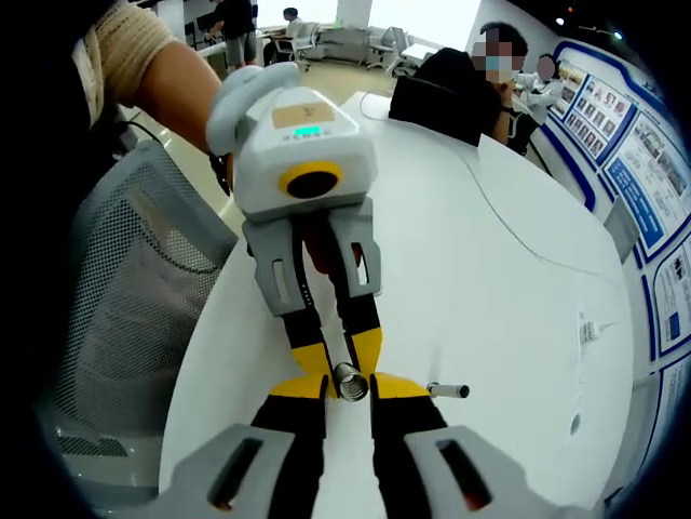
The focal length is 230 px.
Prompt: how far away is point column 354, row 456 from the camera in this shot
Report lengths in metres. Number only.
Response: 0.16

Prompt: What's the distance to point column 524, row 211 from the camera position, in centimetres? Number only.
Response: 35

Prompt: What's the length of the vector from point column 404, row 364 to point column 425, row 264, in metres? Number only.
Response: 0.12

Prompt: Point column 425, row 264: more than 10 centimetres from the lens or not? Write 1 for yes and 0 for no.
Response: 1

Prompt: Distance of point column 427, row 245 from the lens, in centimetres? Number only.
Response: 27

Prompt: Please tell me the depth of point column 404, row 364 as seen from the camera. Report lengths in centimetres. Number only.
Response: 21

